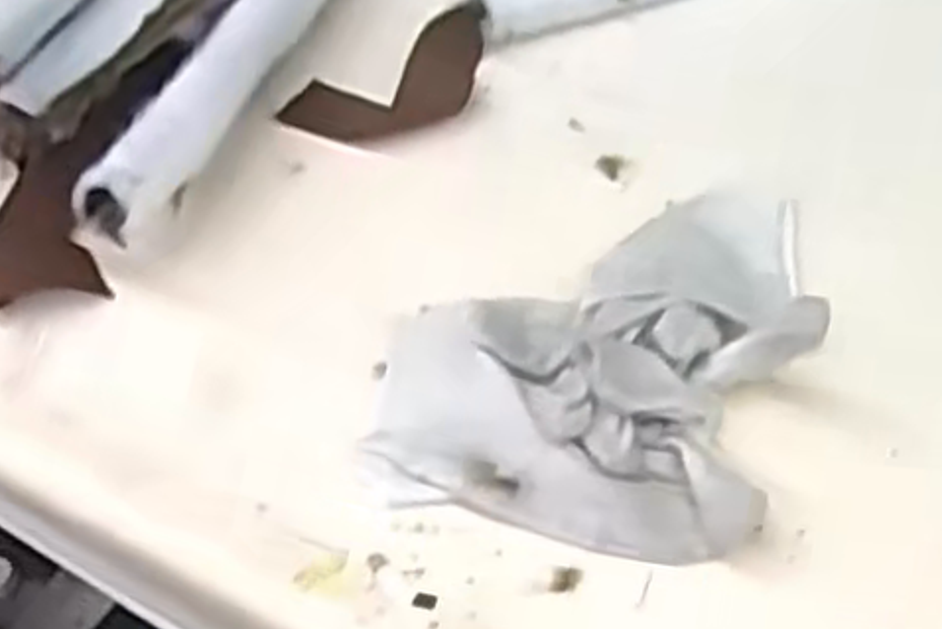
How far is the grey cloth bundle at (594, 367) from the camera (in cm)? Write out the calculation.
Edges: (389, 340), (822, 340)
Actual size ≈ 14.7 cm
Size in pixels = 822 − 389 = 433 px
Focal length ≈ 1330 px
Depth = focal length × actual size ÷ size in pixels = 1330 × 14.7 ÷ 433 = 45.2 cm
